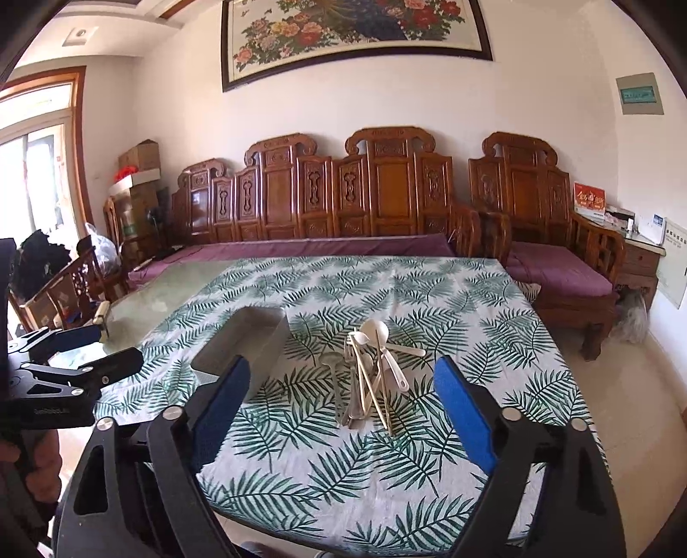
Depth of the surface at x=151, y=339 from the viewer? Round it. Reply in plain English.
About 54 cm.
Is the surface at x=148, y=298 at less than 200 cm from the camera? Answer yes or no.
Yes.
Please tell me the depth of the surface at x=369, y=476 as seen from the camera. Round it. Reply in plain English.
26 cm.
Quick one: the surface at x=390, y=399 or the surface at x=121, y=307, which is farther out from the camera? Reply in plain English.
The surface at x=121, y=307 is further away.
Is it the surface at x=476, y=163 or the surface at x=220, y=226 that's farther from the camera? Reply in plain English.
The surface at x=220, y=226 is deeper.
